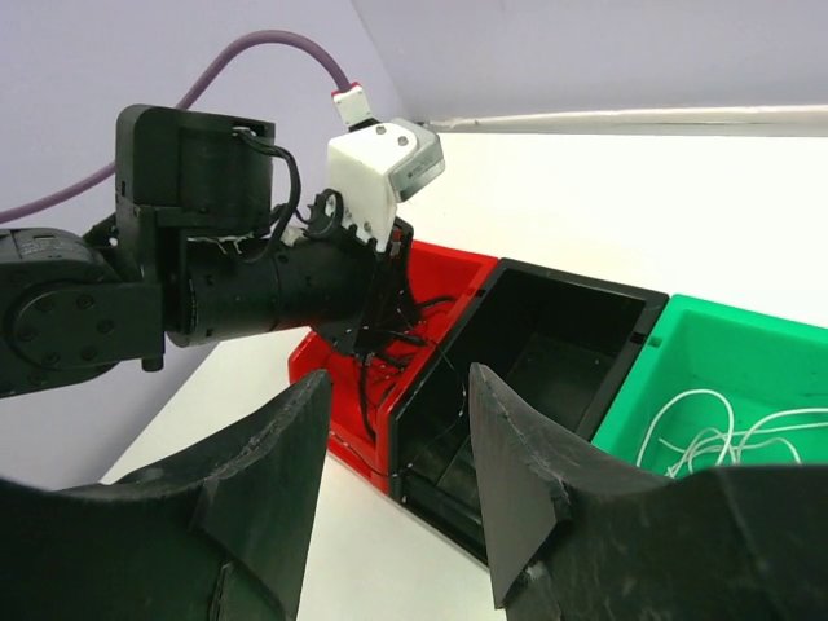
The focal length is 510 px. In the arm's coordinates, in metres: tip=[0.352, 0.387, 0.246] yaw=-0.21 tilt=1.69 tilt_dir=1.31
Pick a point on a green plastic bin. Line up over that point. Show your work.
Green plastic bin: at (766, 362)
Going straight down, the gripper lands at: (581, 603)
Gap right in the image ≈ 0.129 m
Gap up in the image ≈ 0.079 m
Image right, in the arm's axes = (cos(yaw), sin(yaw)) = (cos(-0.21), sin(-0.21)) = (0.978, -0.208)
Image up, in the arm's axes = (-sin(yaw), cos(yaw)) = (0.208, 0.978)
Move = gap right × image right + gap up × image up = 0.129 × (0.978, -0.208) + 0.079 × (0.208, 0.978) = (0.143, 0.050) m
Goal = tip + move = (0.352, 0.387) + (0.143, 0.050) = (0.495, 0.437) m
Distance to move = √(0.143² + 0.050²) = 0.151 m
Lined up to begin with (within 0.02 m)? 0.151 ≥ 0.02, so no
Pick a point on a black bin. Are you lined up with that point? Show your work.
Black bin: at (562, 335)
Going straight down, the gripper lands at: (581, 603)
Gap right in the image ≈ 0.032 m (measured parallel to the ground, though from here the point appears left of the landing spot)
Gap up in the image ≈ 0.169 m
Image right, in the arm's axes = (cos(yaw), sin(yaw)) = (cos(-0.21), sin(-0.21)) = (0.978, -0.208)
Image up, in the arm's axes = (-sin(yaw), cos(yaw)) = (0.208, 0.978)
Move = gap right × image right + gap up × image up = 0.032 × (0.978, -0.208) + 0.169 × (0.208, 0.978) = (0.066, 0.159) m
Goal = tip + move = (0.352, 0.387) + (0.066, 0.159) = (0.418, 0.546) m
Distance to move = √(0.066² + 0.159²) = 0.172 m
Lined up (within 0.02 m)? 0.172 ≥ 0.02, so no
